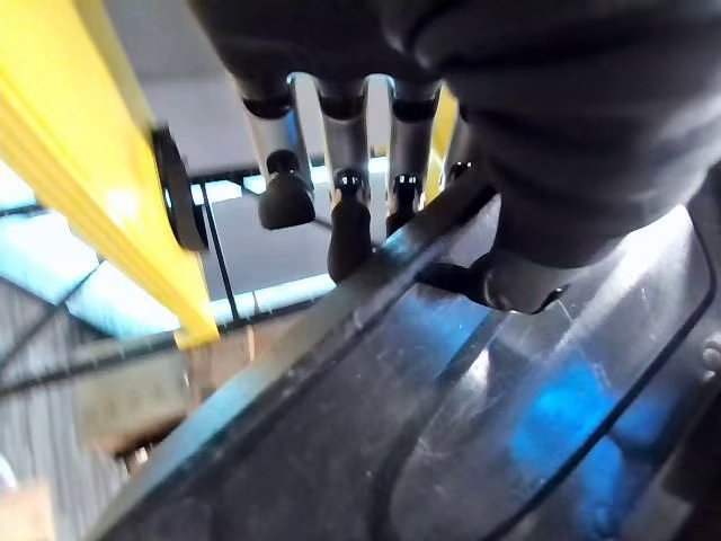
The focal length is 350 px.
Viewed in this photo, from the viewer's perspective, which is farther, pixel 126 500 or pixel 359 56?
pixel 126 500

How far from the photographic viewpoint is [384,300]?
98 millimetres

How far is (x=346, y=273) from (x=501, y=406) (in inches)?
3.98

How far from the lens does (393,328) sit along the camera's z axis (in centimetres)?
12.5

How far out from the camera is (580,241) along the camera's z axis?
0.068m

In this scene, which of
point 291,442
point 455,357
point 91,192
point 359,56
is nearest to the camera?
point 359,56

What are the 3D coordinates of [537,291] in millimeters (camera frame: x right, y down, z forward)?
(41, 0, 85)

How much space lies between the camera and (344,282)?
0.338 feet

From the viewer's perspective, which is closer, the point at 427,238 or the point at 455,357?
the point at 427,238

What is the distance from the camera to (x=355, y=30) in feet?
0.206

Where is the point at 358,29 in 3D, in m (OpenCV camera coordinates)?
(-0.002, -0.046, 0.063)

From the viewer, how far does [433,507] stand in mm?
152

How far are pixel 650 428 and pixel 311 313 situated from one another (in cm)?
19.1

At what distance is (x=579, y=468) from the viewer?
19.1 cm

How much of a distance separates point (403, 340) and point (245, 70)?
9.4 cm

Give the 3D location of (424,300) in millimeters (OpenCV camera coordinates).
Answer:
(21, 4, 130)

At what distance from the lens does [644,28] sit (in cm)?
3.8

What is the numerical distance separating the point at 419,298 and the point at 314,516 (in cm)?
8.5

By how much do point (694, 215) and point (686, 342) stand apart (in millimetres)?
82

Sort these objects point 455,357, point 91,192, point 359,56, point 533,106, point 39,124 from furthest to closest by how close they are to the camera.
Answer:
point 91,192, point 39,124, point 455,357, point 359,56, point 533,106

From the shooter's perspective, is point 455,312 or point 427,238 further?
point 455,312

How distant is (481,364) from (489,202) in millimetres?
77

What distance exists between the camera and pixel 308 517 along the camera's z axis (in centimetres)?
12.5
